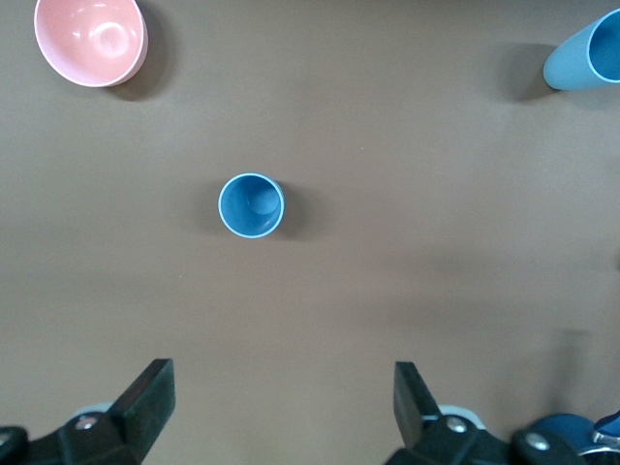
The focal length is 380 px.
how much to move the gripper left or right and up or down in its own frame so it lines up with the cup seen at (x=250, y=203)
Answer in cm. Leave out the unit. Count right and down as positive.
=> -8, -6
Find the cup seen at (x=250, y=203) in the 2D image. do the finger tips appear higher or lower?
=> Lower.
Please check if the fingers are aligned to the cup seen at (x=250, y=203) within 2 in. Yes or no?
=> No.
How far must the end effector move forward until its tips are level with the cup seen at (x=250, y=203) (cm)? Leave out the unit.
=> 40
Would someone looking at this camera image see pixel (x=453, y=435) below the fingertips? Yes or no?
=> Yes.
